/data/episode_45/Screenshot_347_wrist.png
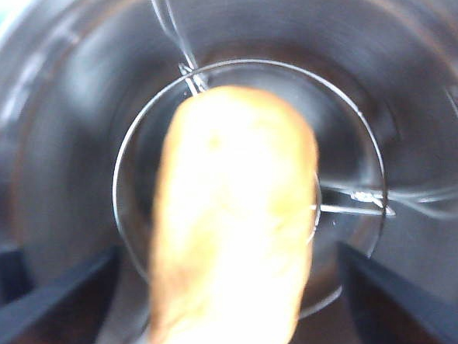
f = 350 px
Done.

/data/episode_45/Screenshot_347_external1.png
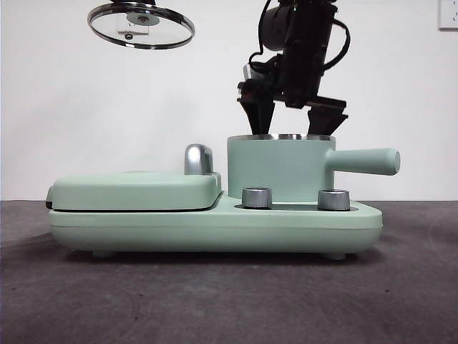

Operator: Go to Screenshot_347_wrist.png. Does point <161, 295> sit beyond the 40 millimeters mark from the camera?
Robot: yes
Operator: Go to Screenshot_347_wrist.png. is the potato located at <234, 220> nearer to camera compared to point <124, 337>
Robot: yes
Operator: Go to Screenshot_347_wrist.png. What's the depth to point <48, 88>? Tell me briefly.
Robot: Seen from the camera, point <48, 88> lies at a depth of 146 millimeters.
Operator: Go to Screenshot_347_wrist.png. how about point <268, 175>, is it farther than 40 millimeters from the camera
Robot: yes
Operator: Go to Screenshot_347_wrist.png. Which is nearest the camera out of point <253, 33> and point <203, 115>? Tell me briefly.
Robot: Of point <253, 33> and point <203, 115>, the one in front from the camera's view is point <203, 115>.
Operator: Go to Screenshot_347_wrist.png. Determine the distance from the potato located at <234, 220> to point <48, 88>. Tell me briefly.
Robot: The potato located at <234, 220> and point <48, 88> sit about 103 millimeters from each other.
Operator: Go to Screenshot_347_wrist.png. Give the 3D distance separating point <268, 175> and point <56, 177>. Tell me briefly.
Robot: The actual distance between point <268, 175> and point <56, 177> is close to 99 millimeters.
